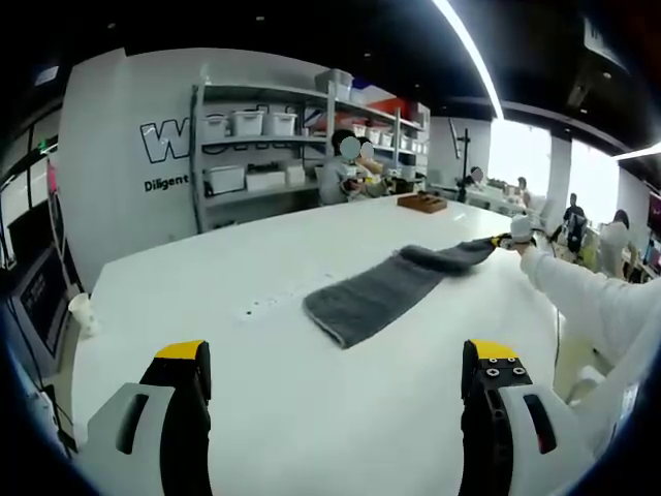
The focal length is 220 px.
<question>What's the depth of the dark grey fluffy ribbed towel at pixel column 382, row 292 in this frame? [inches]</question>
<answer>The depth is 18.9in.</answer>
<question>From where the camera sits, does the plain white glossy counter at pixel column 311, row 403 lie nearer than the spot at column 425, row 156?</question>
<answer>yep</answer>
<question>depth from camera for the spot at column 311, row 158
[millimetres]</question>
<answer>2948mm, roughly.</answer>
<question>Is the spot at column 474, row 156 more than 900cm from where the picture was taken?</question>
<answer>nope</answer>
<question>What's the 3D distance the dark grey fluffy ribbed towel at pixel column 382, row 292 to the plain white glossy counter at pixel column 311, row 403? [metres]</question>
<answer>~0.297m</answer>
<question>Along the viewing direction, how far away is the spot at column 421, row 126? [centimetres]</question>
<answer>Roughly 400.6cm.</answer>
